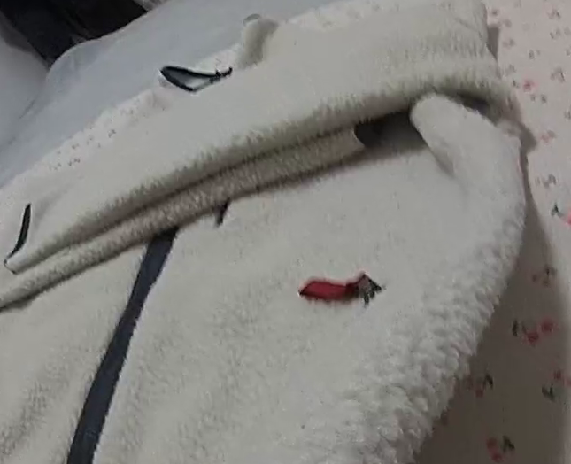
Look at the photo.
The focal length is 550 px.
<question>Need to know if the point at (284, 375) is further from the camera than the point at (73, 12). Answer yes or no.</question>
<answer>no</answer>
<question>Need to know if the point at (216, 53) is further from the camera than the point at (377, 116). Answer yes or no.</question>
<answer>yes</answer>
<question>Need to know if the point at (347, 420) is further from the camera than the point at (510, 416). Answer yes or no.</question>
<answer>no</answer>
